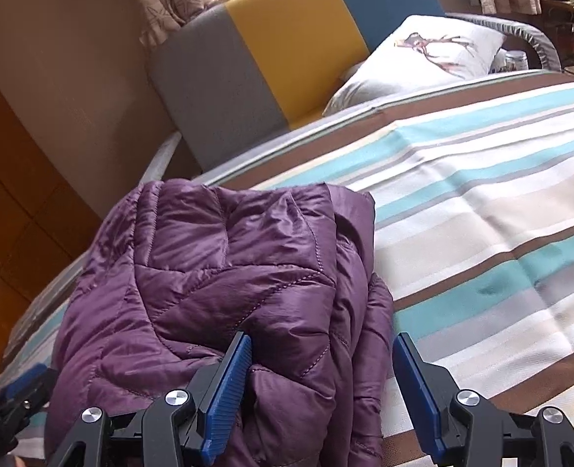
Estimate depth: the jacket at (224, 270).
The camera is 6.3 in from the jacket at (224, 270).

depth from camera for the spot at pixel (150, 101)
50.4 in or so.

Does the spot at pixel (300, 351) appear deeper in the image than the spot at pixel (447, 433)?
Yep

